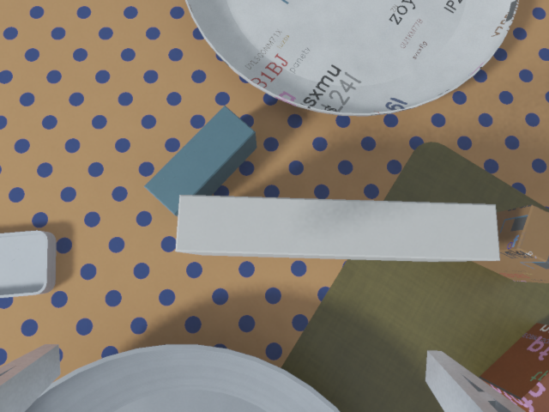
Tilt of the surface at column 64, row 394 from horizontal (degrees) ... 50
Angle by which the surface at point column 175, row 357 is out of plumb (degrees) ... 43
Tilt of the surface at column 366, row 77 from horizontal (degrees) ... 0
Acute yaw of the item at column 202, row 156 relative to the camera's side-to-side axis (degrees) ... 48
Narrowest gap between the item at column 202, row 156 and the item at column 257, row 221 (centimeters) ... 0.7
